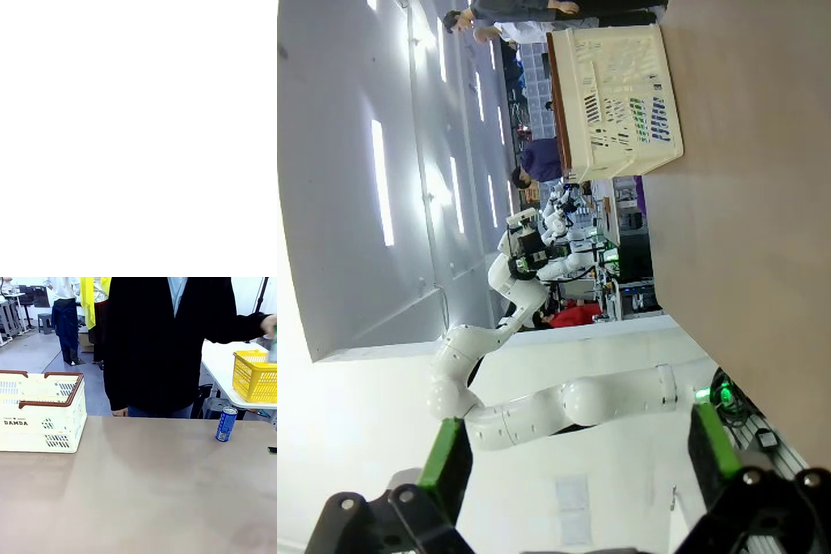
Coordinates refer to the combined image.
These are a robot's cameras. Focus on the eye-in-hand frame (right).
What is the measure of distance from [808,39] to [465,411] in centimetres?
93.4

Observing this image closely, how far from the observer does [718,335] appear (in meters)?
0.591

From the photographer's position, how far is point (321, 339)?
2.015 meters

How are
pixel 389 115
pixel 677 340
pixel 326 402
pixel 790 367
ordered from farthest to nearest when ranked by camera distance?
1. pixel 389 115
2. pixel 326 402
3. pixel 677 340
4. pixel 790 367

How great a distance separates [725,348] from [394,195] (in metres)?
2.977

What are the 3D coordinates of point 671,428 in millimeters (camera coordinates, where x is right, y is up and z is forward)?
(521, -664, 1714)

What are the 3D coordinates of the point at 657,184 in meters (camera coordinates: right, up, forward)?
(0.225, 0.201, 0.885)

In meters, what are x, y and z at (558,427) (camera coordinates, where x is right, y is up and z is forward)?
(0.009, -0.329, 0.878)

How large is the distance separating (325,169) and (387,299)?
3.449ft

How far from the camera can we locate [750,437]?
681 mm

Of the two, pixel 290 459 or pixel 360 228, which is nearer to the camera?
pixel 290 459

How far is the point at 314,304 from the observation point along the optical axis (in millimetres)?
2006

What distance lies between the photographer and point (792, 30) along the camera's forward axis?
0.258 meters

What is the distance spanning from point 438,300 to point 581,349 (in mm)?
2343

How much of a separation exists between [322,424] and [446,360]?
1497 mm

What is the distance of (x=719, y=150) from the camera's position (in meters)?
0.487

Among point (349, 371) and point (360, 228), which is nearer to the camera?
point (349, 371)

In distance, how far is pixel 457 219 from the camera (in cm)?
434.0

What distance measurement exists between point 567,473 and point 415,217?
2466mm

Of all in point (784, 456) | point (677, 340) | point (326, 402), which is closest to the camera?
point (784, 456)

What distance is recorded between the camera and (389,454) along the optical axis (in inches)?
74.58

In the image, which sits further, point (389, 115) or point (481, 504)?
point (389, 115)

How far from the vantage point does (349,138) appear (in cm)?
241.5
